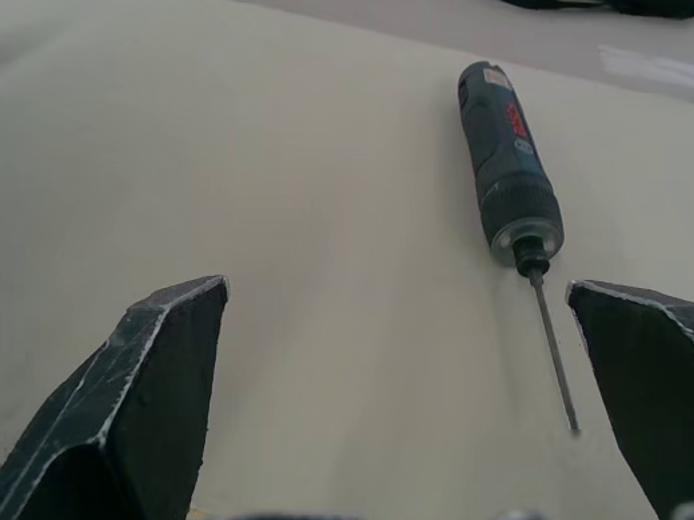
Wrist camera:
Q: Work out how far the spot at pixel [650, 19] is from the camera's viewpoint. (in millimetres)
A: Roughly 531 millimetres.
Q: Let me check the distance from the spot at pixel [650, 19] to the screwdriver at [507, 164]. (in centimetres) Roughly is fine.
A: It comes to 41 centimetres.
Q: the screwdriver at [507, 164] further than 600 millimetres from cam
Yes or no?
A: no
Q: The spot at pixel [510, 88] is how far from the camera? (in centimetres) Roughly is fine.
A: Somewhere near 33 centimetres.
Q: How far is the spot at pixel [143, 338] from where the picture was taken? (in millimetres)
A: Estimated at 72 millimetres.
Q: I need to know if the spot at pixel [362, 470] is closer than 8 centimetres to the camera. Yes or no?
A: no
